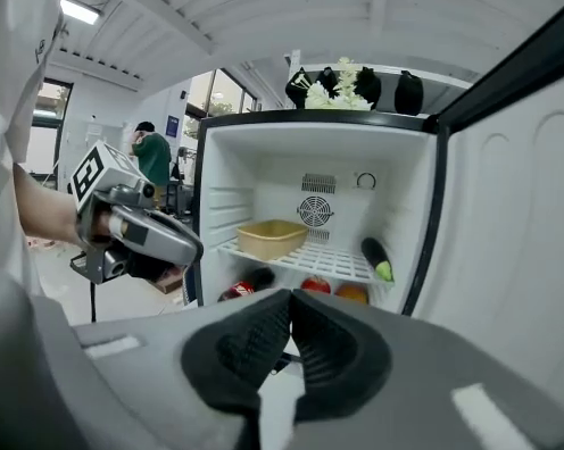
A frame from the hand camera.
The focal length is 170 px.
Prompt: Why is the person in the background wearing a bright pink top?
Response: The top is actually dark green.

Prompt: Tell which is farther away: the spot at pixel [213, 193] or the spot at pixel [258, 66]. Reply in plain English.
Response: The spot at pixel [258, 66] is more distant.

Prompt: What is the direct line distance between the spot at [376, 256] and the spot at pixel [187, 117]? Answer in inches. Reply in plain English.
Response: Somewhere around 205.3 inches.

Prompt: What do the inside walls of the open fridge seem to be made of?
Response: They seem to be made of white plastic.

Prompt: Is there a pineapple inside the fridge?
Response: No, none is visible.

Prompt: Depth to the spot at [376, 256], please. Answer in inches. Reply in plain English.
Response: Approximately 12.5 inches.

